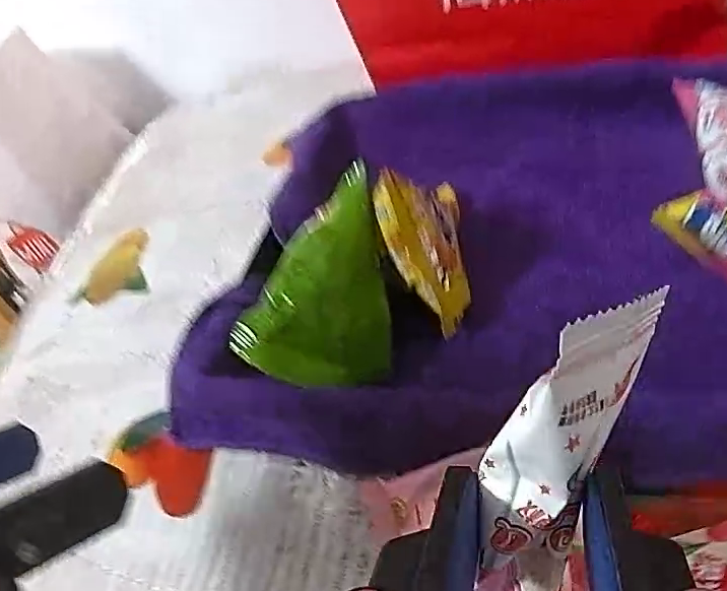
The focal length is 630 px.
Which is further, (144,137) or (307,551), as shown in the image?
(144,137)

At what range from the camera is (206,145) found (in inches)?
19.69

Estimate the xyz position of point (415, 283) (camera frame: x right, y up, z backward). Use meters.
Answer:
(0.021, 0.005, -0.256)

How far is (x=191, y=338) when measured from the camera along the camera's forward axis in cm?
28.4

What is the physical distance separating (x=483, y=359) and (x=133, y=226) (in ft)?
1.049

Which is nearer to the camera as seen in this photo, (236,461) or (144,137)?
(236,461)

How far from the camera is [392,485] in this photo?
21.2cm

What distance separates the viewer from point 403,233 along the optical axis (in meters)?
0.249

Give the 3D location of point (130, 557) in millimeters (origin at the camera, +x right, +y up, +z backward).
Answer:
(-118, -119, -267)

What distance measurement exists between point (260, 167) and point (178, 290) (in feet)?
0.372

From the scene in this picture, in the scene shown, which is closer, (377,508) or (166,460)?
(377,508)

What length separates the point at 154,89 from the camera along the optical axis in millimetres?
602

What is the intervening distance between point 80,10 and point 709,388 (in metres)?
0.640

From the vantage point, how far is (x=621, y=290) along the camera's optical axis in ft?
0.802

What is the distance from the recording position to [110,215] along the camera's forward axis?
0.490 metres

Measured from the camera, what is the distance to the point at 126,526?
0.916 ft

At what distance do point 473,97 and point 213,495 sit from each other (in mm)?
247

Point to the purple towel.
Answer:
[591,205]
